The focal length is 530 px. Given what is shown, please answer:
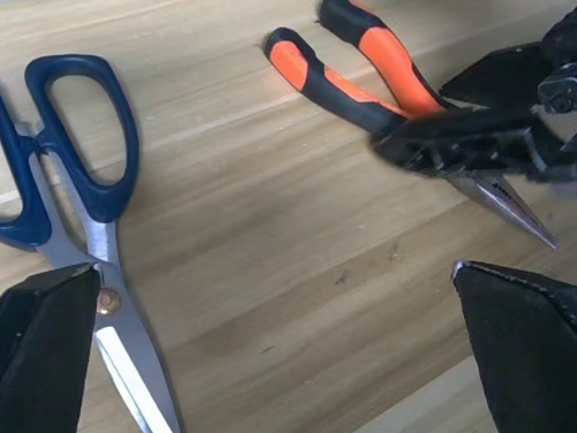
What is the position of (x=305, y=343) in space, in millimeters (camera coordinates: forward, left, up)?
(203, -6, -49)

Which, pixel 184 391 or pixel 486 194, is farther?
pixel 486 194

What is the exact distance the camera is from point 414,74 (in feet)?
0.86

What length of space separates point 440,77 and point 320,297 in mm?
142

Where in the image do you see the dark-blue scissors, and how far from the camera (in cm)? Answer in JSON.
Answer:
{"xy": [34, 166], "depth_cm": 19.9}

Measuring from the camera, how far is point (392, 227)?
23.5 centimetres

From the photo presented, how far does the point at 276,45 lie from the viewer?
249 millimetres

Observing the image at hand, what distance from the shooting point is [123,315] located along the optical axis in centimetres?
18.2

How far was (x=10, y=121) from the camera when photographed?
0.667ft

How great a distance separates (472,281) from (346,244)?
0.400ft

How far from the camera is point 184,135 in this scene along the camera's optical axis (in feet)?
0.74

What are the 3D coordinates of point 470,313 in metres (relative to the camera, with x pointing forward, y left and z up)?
(0.105, -0.035, -0.019)

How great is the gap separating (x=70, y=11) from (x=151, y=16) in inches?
1.46

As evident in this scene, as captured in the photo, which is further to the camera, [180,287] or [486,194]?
[486,194]

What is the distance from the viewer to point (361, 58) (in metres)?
0.28

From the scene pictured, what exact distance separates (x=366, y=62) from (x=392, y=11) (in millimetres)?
43

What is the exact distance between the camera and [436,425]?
0.20m

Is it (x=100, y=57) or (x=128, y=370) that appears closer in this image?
(x=128, y=370)
